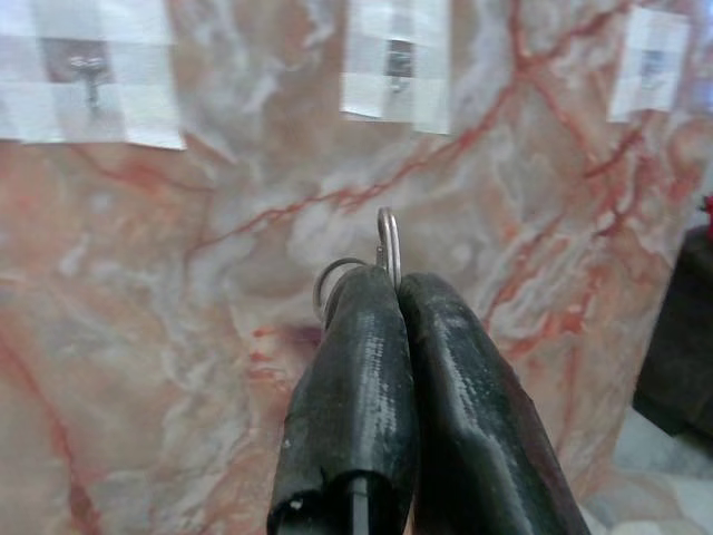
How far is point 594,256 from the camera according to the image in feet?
1.749

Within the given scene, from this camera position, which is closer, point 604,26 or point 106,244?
point 106,244

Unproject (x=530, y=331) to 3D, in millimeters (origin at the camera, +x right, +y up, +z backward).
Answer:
(209, -83, -533)

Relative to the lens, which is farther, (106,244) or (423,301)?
(106,244)

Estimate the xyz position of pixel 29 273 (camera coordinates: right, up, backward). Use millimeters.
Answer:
(-208, -7, -284)

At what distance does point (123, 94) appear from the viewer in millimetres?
269

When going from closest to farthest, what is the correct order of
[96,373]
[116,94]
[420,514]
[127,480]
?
[420,514] < [116,94] < [96,373] < [127,480]

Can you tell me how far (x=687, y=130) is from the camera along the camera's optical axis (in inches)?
20.73

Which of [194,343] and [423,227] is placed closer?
[194,343]

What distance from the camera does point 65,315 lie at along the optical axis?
0.989 ft

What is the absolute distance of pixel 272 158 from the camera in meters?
0.321

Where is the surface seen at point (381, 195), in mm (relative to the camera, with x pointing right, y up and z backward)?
(21, 55, -372)

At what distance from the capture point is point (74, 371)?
31.9cm

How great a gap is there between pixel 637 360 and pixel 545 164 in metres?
0.433

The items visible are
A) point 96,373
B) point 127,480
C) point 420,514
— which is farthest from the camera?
point 127,480

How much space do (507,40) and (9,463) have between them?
1.650ft

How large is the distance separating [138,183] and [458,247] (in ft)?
0.921

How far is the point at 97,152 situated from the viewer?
274 millimetres

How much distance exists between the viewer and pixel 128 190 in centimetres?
28.9

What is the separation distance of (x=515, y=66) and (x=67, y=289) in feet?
1.271

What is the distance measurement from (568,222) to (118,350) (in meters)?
0.453

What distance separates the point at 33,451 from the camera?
12.91 inches

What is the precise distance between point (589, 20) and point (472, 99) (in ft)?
0.468
